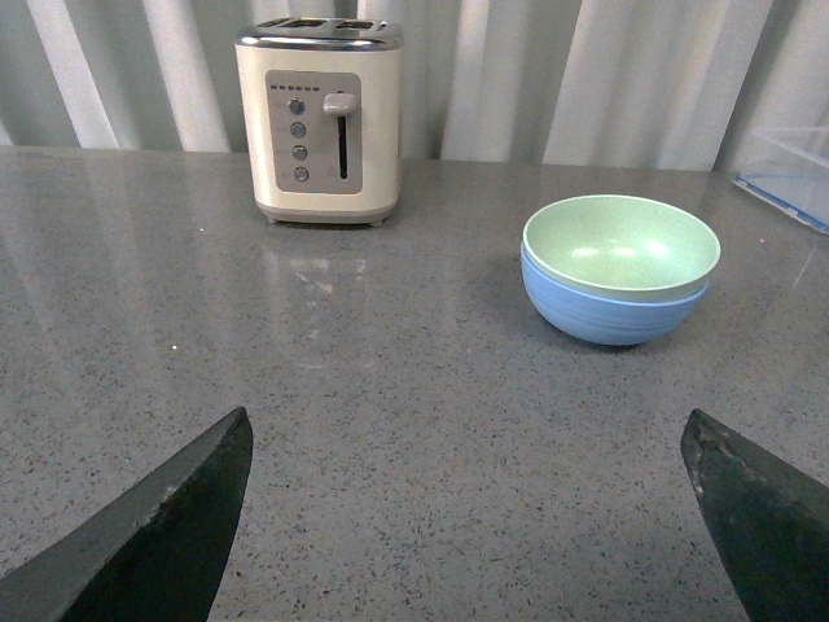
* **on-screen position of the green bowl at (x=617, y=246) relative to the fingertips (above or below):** Above.
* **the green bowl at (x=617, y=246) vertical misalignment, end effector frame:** 9.7 cm down.
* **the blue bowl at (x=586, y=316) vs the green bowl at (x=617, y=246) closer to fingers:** The blue bowl.
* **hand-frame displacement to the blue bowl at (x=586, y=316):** 10.9 cm right, then 10.6 cm down, then 22.9 cm forward.
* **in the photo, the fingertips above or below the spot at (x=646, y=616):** Above.
